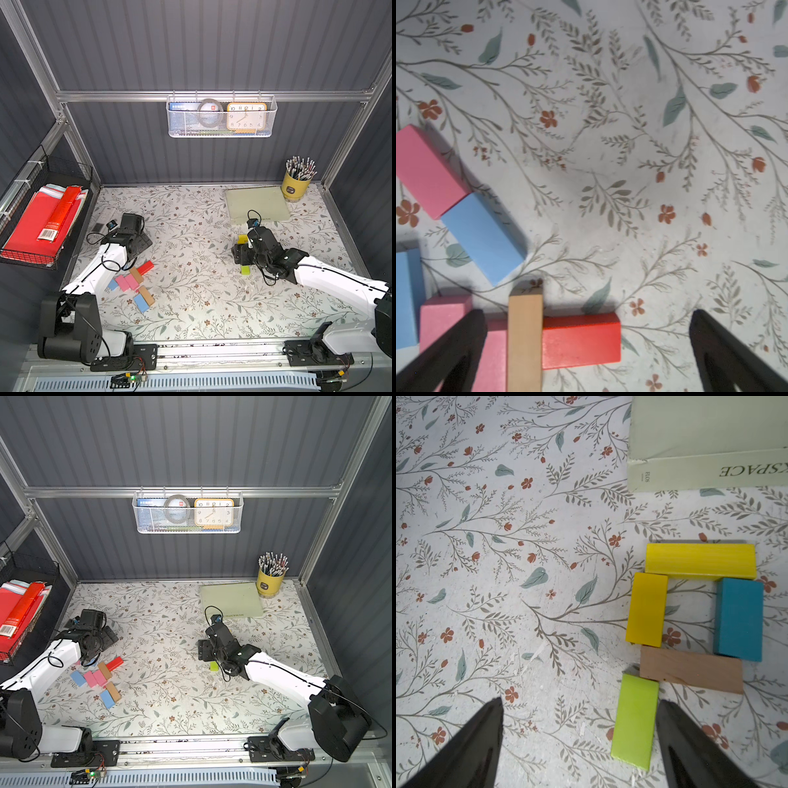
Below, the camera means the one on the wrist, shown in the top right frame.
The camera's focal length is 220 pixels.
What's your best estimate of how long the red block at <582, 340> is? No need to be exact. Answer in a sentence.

I'd guess 60 mm.

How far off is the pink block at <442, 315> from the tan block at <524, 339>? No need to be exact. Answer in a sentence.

My estimate is 59 mm.

